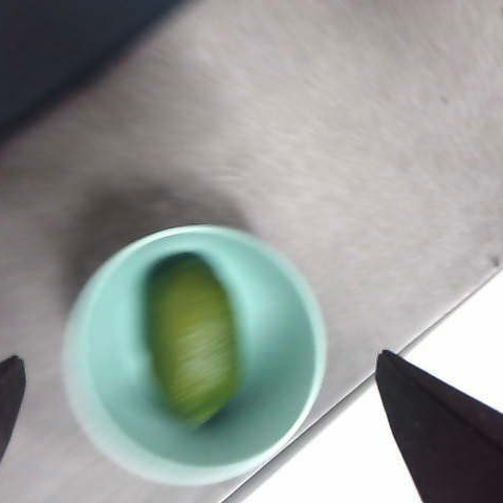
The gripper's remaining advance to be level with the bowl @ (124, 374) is 108 mm.
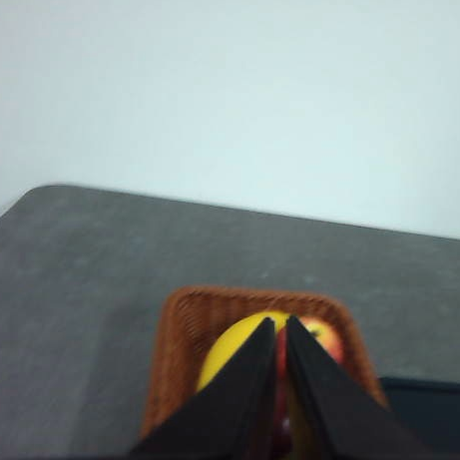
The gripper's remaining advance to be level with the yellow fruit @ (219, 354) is 231 mm.
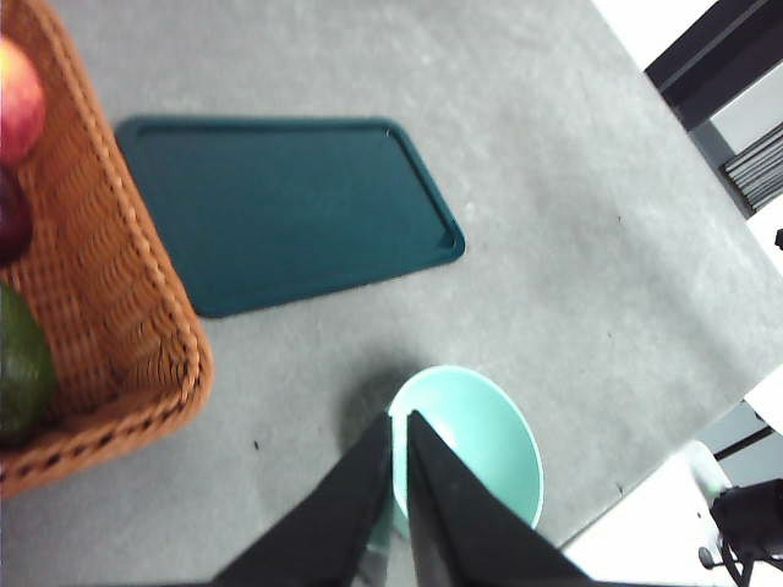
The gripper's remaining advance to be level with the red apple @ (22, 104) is 203 mm.
